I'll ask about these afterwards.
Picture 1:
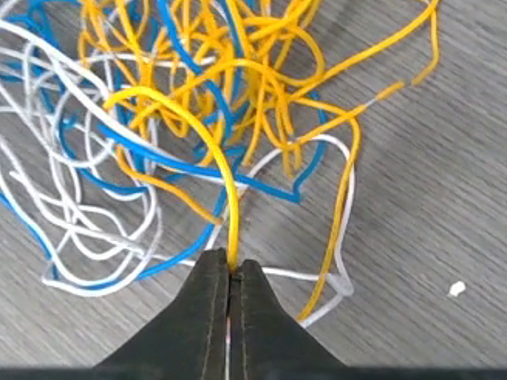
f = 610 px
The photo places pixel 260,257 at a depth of 20.4 cm.
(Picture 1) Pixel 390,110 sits 19.2 cm from the camera.
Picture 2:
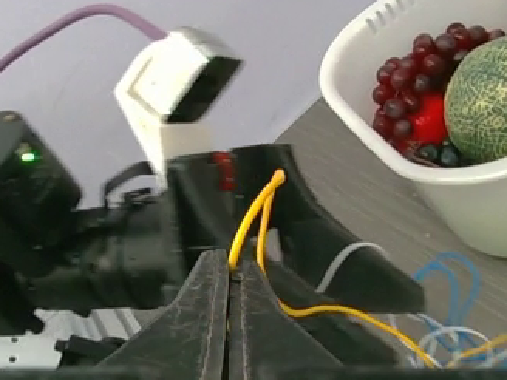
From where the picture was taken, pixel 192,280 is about 12.5 cm away.
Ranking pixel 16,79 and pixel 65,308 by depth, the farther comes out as pixel 16,79.
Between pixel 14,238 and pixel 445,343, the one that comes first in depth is pixel 14,238.
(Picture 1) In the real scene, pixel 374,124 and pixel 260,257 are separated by 5.7 cm, point to point.
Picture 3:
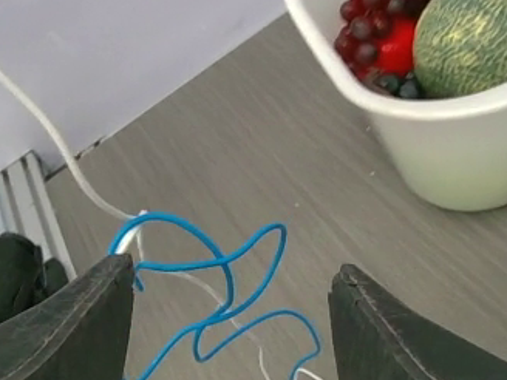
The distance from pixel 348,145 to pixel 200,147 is 16.9 cm.
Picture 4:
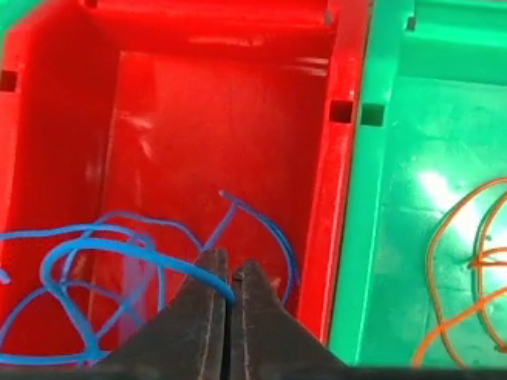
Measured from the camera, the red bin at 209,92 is 27.0 cm away.
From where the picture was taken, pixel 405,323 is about 25.4 cm away.
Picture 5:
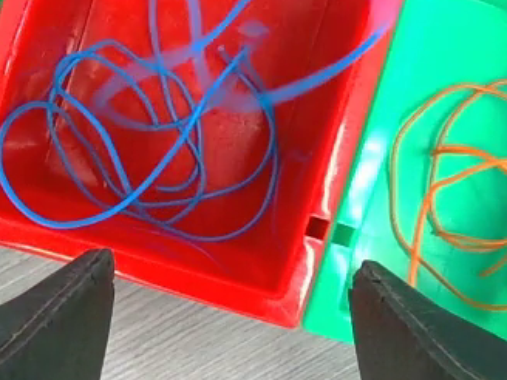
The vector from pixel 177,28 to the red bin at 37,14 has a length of 8.1 cm.
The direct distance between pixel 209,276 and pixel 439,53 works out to 15.7 cm.
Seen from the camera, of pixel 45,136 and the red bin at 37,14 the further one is pixel 45,136.
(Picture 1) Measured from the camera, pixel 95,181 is 21.7 cm away.
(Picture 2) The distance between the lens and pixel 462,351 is 48.5 cm.
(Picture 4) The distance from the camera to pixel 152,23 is 24.2 cm.
